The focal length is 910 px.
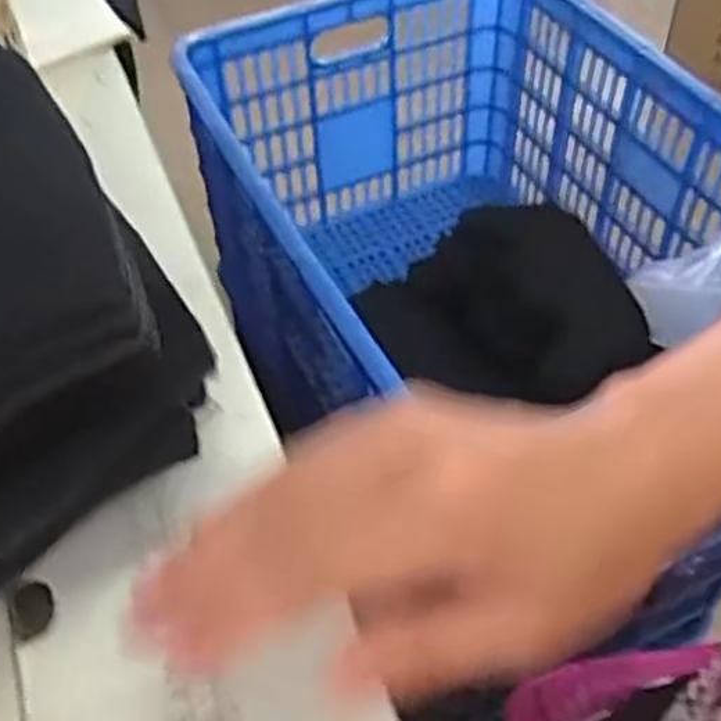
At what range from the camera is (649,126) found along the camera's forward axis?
0.872 metres

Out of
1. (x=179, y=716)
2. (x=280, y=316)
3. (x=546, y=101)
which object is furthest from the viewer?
(x=546, y=101)

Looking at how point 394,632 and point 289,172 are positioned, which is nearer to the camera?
point 394,632

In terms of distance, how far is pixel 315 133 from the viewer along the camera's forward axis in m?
1.026

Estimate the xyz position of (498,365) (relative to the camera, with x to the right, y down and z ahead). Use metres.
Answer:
(0.121, 0.004, 0.802)

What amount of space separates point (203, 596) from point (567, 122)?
86.6 cm

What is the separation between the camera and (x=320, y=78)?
0.977m

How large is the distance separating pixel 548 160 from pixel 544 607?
88.2 centimetres

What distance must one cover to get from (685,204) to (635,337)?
0.546ft

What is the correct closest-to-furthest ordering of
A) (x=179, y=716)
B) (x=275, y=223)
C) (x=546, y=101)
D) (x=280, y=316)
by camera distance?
(x=179, y=716) → (x=275, y=223) → (x=280, y=316) → (x=546, y=101)

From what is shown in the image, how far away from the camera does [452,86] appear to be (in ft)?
3.528

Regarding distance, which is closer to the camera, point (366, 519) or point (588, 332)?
point (366, 519)

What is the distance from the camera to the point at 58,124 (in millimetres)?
375

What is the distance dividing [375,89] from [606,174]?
0.273 m

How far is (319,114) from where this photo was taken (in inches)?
39.79

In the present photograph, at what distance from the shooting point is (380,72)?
1.011 meters

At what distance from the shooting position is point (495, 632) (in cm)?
23.4

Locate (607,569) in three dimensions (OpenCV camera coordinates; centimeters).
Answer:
(6.6, 5.6, 24.5)

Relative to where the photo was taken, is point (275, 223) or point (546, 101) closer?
point (275, 223)

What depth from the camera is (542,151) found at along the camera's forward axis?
105.7cm

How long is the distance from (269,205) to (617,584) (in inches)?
22.28

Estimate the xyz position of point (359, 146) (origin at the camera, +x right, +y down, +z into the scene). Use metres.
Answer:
(-0.001, -0.251, 1.062)

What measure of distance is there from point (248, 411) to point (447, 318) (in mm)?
467
